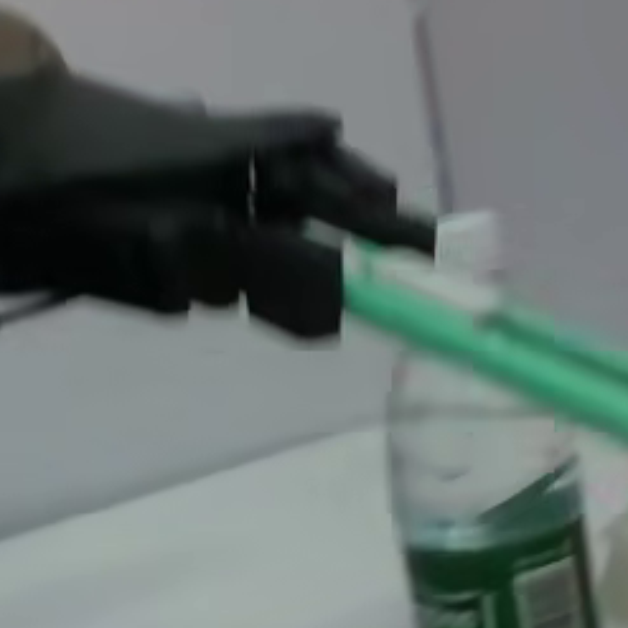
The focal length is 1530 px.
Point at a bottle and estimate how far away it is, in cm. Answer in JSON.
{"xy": [486, 466], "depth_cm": 46.0}
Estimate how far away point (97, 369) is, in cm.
87.2
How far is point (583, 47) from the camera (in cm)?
75.3
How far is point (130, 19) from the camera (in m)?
0.831
